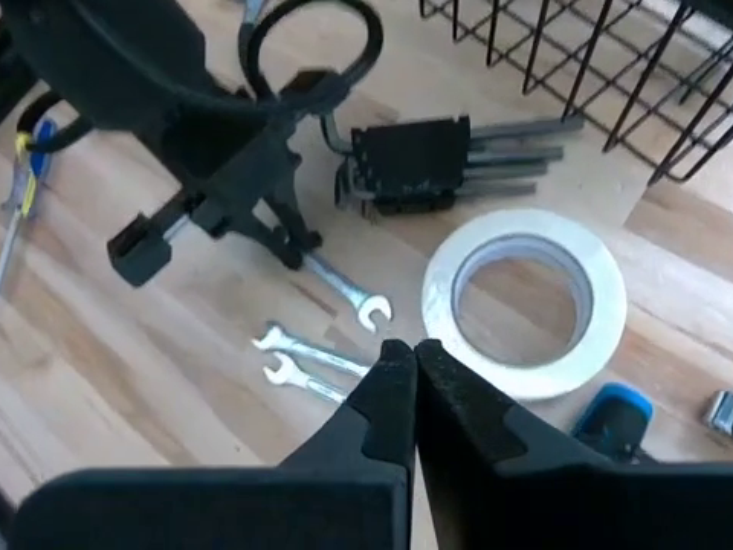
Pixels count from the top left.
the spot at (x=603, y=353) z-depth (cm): 27.1
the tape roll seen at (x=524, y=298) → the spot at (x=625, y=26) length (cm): 22.1
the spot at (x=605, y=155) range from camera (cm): 34.2
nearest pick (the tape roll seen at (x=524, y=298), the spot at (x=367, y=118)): tape roll seen at (x=524, y=298)
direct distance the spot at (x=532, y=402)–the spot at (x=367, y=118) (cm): 24.2
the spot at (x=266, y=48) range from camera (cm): 43.2
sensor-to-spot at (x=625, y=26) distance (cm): 36.3
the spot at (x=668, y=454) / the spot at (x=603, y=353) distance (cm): 7.5
